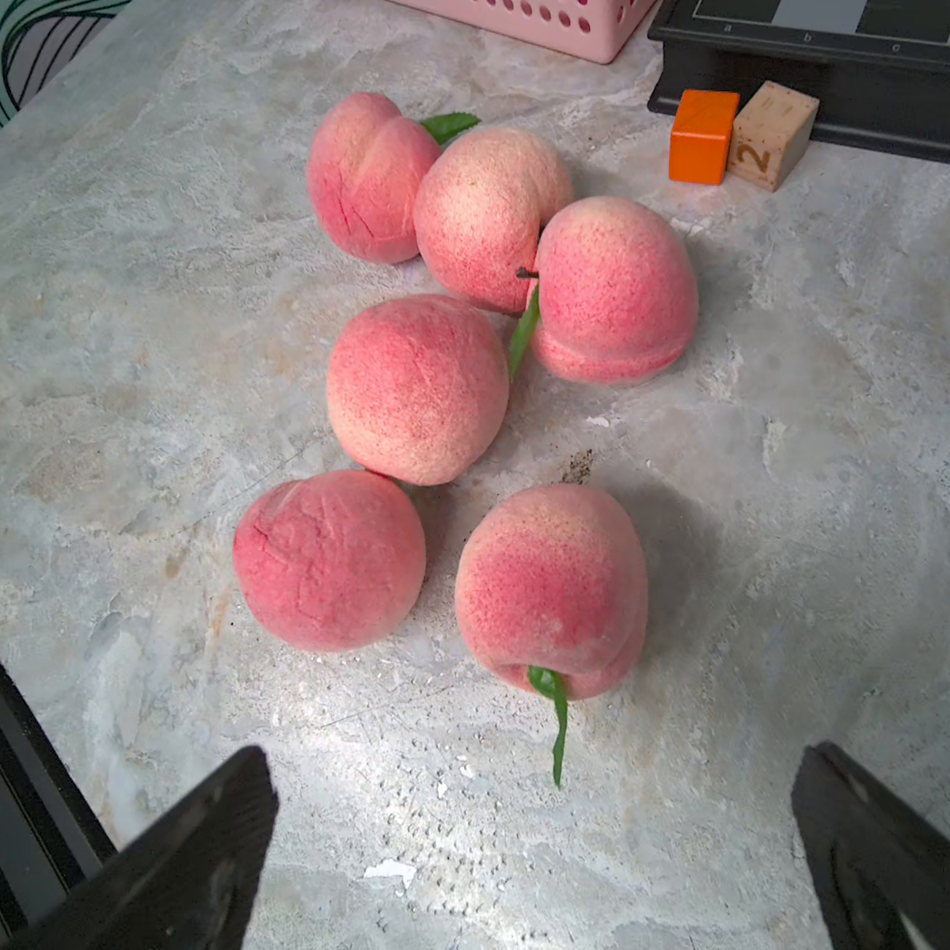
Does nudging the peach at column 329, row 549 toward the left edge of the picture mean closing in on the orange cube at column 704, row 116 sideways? No
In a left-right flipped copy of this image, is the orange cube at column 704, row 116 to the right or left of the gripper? Left
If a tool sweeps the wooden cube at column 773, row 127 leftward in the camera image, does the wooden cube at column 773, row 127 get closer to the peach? Yes
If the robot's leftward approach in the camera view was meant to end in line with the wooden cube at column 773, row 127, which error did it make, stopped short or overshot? Overshot
